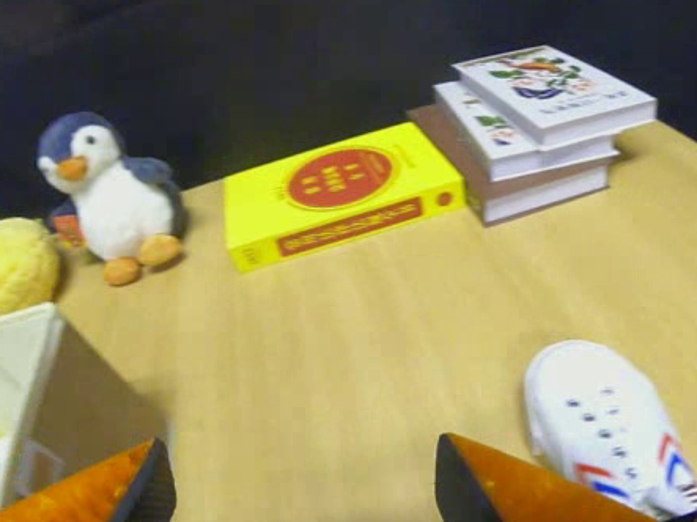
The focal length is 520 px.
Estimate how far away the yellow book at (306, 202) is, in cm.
61.0
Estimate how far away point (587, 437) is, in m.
0.247
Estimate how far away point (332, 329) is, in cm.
45.6
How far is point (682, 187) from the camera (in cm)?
47.7
